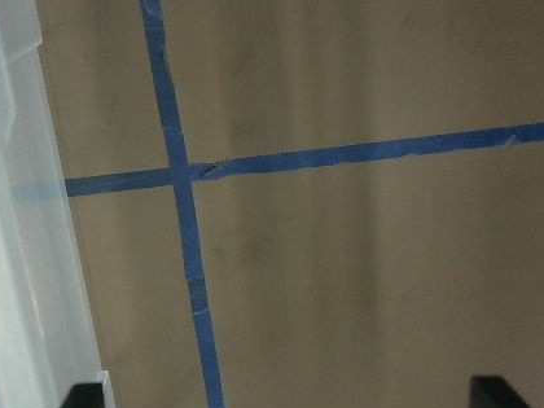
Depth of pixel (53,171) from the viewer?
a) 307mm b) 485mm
a
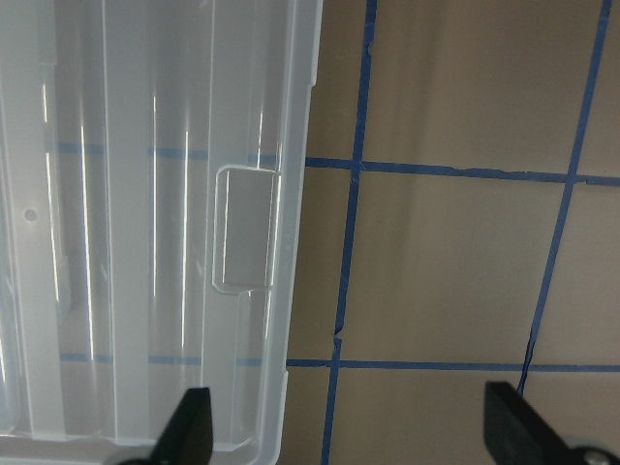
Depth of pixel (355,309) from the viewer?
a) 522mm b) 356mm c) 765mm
a
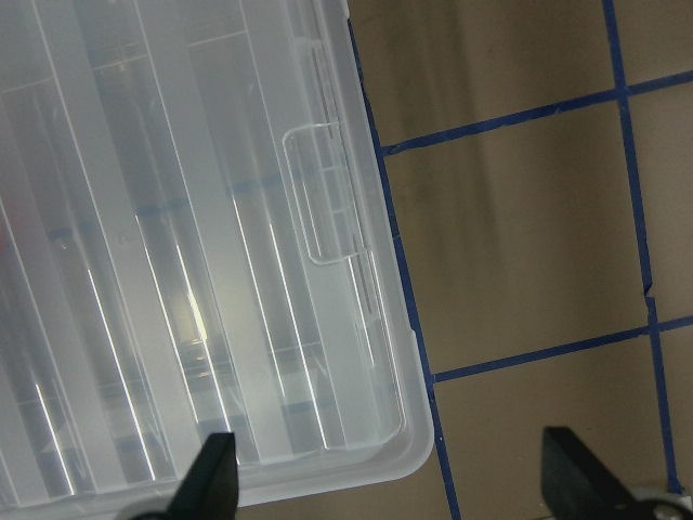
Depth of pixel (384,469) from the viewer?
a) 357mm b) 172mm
a
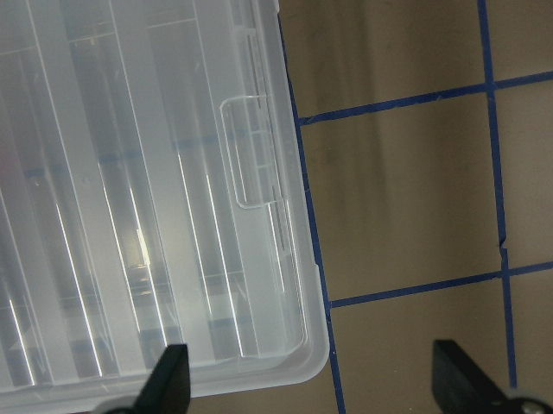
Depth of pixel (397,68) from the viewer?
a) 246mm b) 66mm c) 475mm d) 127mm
c
